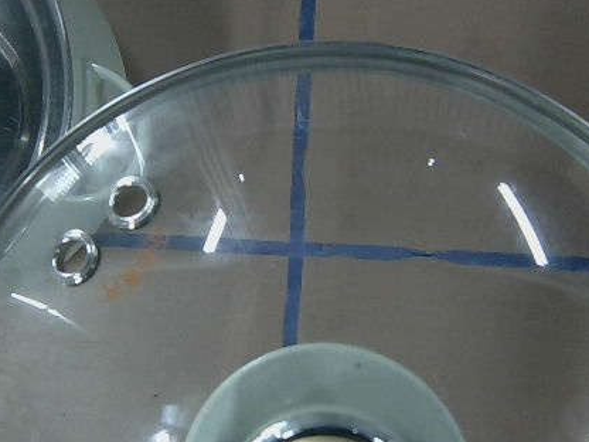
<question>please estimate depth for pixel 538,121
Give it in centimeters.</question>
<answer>20.0 cm</answer>
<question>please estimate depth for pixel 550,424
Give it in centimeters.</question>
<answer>45.5 cm</answer>
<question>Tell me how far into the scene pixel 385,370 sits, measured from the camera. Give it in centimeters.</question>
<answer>15.1 cm</answer>
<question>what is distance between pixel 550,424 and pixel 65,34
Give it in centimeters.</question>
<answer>39.2 cm</answer>
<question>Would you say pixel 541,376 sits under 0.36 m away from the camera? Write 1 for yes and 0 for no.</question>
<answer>0</answer>
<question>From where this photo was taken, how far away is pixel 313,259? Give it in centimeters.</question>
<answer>45.0 cm</answer>
